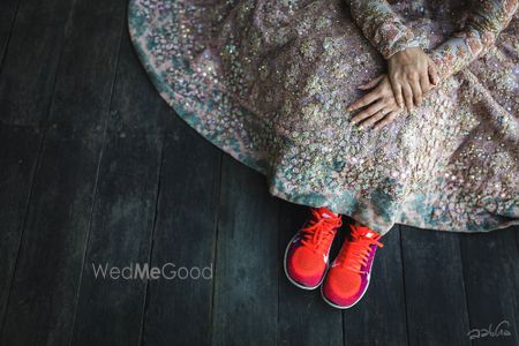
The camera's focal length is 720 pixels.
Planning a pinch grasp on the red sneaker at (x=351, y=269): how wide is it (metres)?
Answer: 0.08
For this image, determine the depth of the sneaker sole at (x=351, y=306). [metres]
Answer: 1.55
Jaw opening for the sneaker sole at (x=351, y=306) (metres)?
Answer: 0.09
